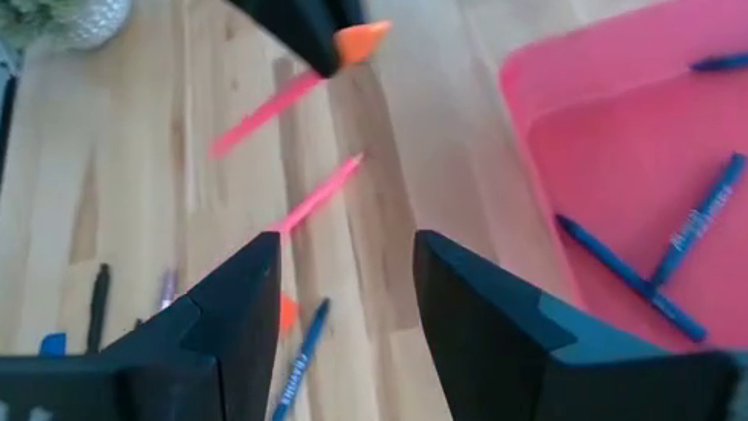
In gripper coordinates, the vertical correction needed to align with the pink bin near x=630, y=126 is 3cm down.
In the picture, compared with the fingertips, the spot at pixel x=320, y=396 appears lower.
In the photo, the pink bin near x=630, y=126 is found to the right of the gripper.
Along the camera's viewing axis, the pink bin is 30cm out.
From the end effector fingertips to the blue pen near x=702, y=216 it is 26cm.
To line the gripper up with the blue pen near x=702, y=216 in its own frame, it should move 20cm right and 6cm down.
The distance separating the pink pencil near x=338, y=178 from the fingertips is 25cm.
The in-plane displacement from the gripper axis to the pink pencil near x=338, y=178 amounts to 1cm right and 8cm down.
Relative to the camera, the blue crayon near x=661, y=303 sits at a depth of 26cm.
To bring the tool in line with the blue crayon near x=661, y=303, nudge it right.
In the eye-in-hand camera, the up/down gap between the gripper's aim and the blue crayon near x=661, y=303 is 10cm down.
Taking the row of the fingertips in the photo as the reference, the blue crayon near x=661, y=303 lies below it.
